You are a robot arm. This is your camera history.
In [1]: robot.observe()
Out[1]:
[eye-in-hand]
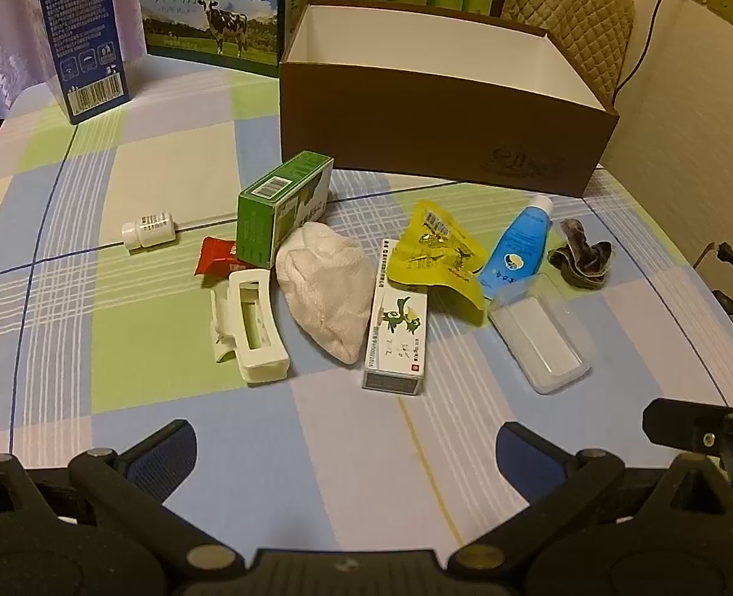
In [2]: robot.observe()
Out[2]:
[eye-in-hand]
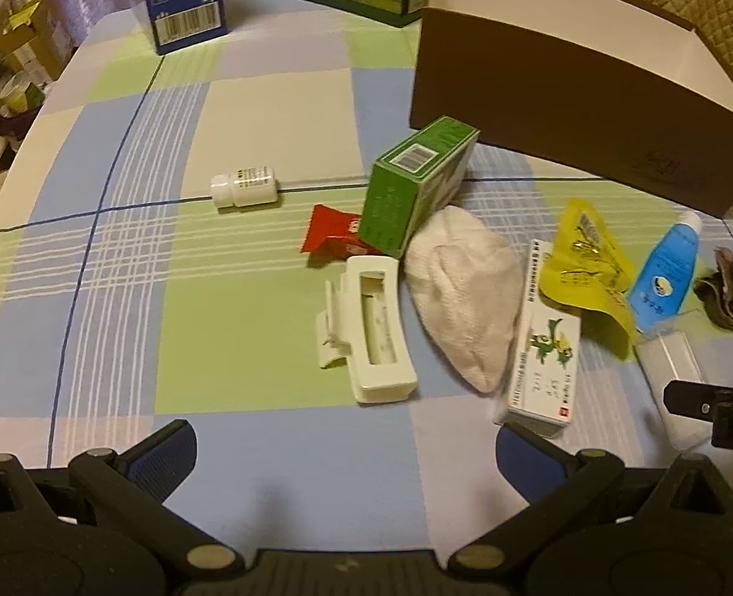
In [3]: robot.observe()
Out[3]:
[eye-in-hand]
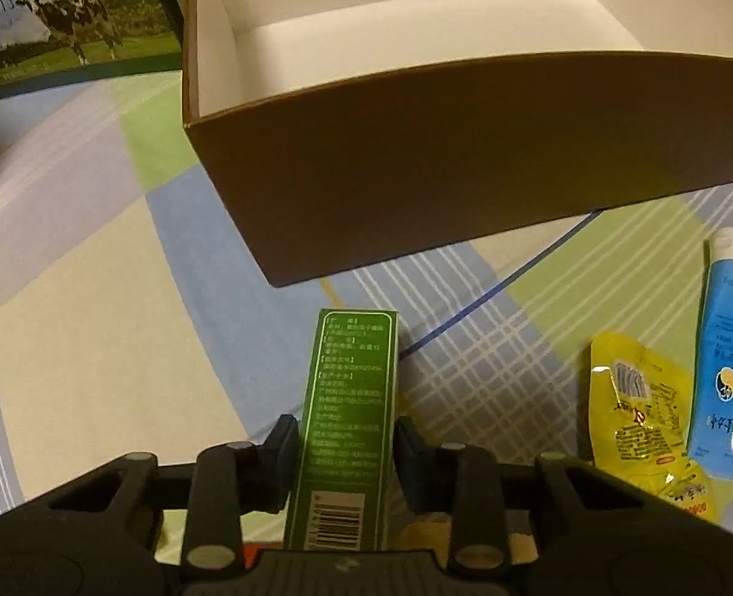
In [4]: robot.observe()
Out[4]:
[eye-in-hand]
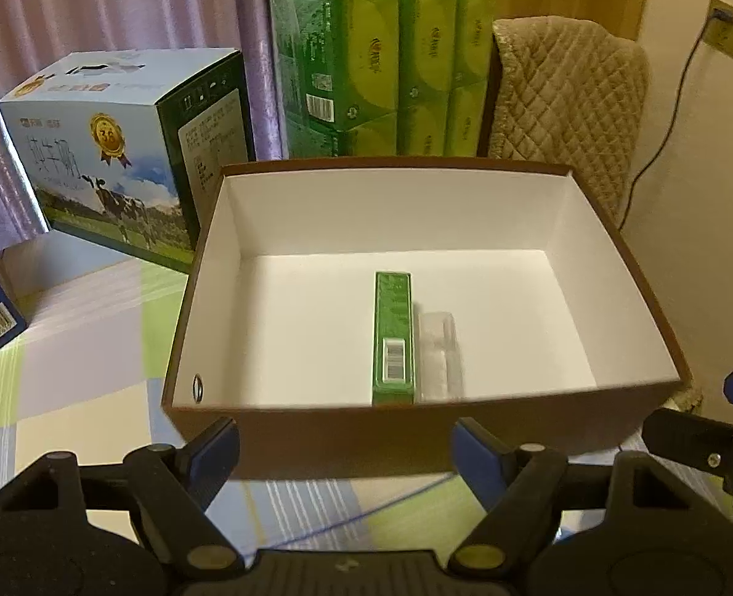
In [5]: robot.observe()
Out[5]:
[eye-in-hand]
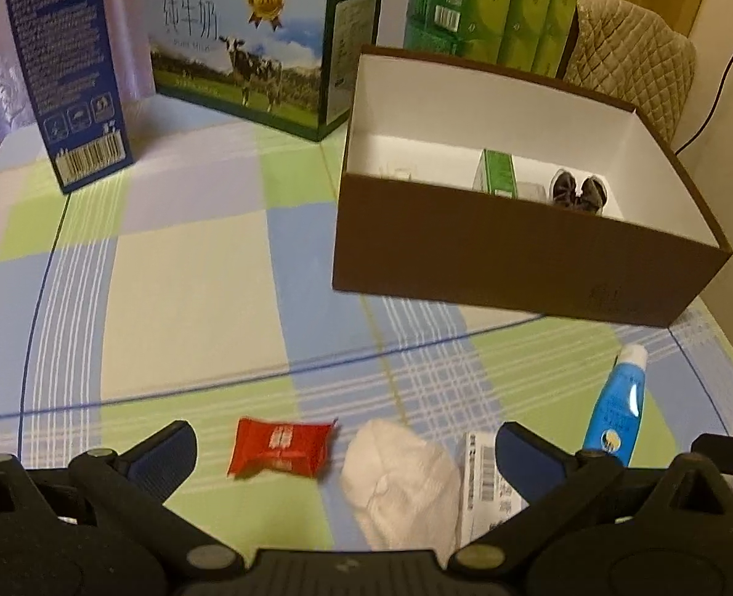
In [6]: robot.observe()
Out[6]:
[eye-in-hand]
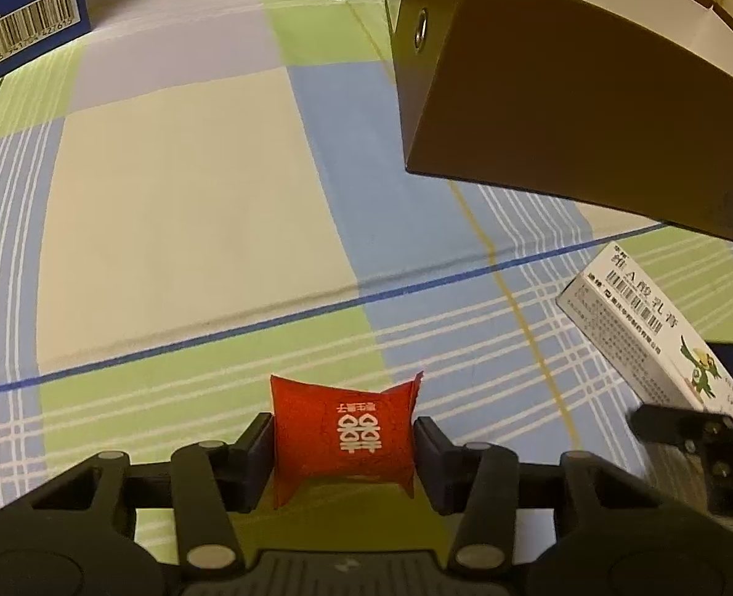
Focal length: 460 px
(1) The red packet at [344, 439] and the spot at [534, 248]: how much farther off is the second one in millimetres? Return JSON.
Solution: {"result_mm": 90}
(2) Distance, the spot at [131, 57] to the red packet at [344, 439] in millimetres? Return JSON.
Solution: {"result_mm": 292}
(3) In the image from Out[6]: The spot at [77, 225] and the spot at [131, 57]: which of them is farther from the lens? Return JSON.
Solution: {"result": "spot at [131, 57]"}
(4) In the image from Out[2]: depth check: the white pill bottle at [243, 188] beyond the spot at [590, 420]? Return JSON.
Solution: {"result": true}
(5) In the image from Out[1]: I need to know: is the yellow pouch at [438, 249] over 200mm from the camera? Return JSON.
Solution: {"result": true}
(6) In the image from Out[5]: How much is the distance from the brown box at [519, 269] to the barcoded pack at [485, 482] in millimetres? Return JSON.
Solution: {"result_mm": 164}
